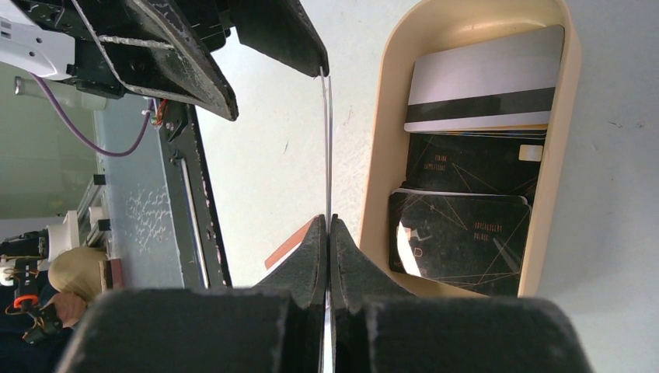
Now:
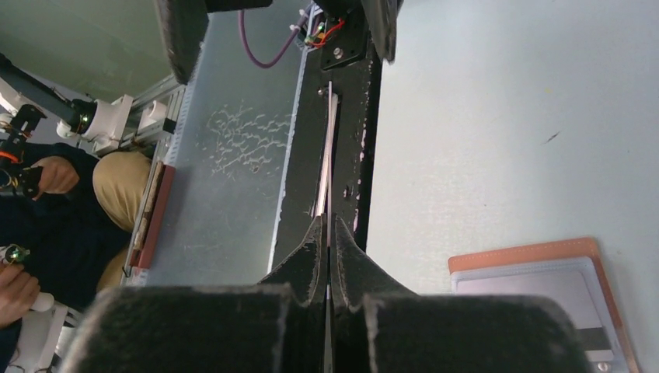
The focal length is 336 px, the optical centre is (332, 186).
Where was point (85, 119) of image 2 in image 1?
[43, 246]
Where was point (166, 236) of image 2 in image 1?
hidden
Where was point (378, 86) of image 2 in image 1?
[201, 142]
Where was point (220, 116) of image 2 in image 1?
[131, 203]
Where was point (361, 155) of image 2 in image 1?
[207, 201]
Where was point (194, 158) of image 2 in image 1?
[128, 245]
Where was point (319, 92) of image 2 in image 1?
[171, 161]
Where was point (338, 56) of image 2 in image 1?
[171, 128]
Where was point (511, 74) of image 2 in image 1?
[258, 105]
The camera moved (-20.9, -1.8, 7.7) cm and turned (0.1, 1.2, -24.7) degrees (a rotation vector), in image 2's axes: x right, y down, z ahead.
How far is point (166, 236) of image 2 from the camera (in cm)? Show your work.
Same point in image 1: hidden, so can't triangulate
Depth by eye: about 60.8 cm
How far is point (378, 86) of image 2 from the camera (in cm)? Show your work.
Same point in image 1: (201, 142)
Lens distortion: small
Without the rotation = (201, 142) rotated by (-0.1, -1.2, 24.7) degrees = (224, 90)
Disparity in x = 224 - 378 = -154 px
Pixels from centre = 224 - 332 = -108 px
Depth = (focal length * move right - pixels from centre * move ahead) / disparity = (336 * (-20.9) - (-108) * 7.7) / (-154) = (-7022.4 - (-831.6)) / (-154) = -6190.8 / (-154) = 40.2 cm
